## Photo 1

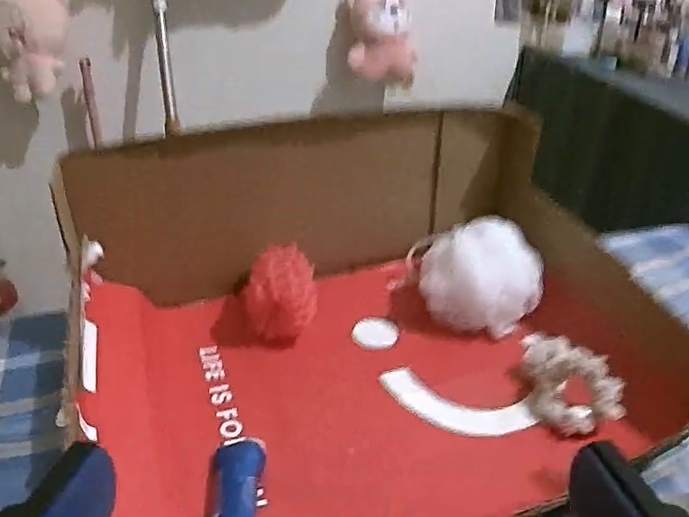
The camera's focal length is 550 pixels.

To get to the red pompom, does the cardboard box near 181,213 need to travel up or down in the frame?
down

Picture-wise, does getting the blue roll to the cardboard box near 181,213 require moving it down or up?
up

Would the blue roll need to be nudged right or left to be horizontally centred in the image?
right

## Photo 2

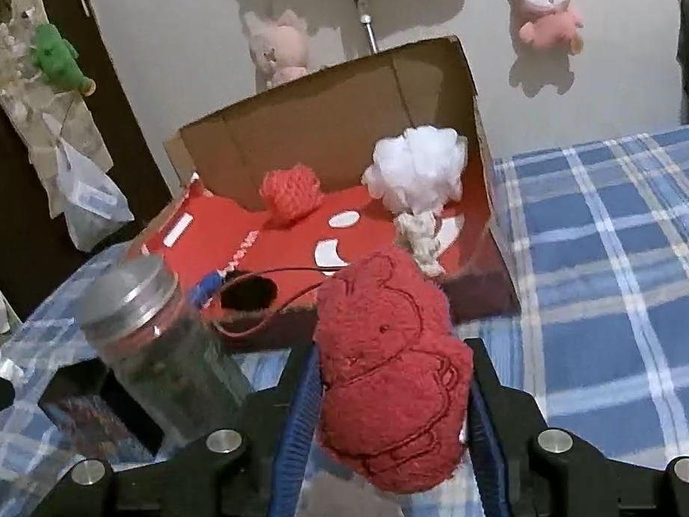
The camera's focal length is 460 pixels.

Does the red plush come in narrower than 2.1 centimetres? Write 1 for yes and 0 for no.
0

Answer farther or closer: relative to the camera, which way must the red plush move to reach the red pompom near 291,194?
farther

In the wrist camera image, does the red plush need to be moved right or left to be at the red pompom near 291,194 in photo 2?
left

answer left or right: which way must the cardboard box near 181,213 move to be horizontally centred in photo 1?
right

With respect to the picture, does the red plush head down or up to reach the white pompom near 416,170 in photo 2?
up

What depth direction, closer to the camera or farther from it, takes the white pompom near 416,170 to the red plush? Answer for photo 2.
closer

